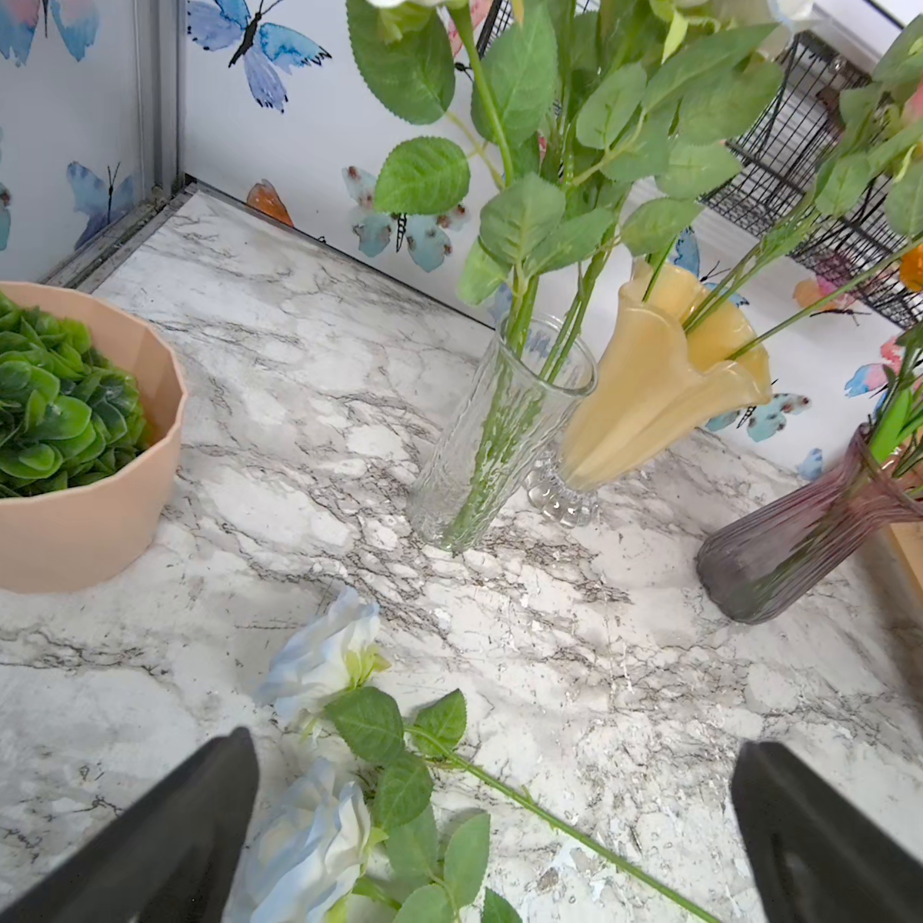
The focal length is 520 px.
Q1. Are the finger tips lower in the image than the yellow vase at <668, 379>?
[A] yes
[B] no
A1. [A]

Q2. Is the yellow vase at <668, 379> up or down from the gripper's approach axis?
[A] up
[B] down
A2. [B]

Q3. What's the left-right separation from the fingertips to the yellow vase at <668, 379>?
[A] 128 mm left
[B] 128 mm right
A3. [B]

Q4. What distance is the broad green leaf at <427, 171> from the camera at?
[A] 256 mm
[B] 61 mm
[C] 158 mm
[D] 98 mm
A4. [A]

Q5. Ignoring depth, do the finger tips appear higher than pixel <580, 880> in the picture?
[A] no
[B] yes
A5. [B]

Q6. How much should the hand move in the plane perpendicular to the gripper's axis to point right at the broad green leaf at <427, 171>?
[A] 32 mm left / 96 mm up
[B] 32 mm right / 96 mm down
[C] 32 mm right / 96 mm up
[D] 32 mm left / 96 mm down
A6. [A]

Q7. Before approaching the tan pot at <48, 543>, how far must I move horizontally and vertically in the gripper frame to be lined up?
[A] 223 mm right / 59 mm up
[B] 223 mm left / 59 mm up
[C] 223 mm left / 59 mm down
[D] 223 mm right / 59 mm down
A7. [C]

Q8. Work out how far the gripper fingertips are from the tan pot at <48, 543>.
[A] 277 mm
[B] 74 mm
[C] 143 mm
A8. [A]

